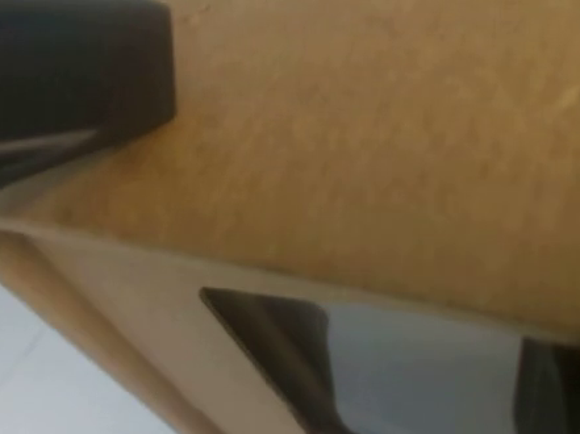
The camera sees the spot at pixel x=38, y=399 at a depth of 53.9 centimeters.
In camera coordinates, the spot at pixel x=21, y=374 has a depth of 56.3 centimeters.
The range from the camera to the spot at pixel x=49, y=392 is 53.9 centimeters.
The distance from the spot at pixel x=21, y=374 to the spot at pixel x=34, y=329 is 3.8 centimeters.
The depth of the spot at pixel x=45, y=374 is 55.3 centimeters.
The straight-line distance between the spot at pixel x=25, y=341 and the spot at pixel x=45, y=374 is 4.5 centimeters.
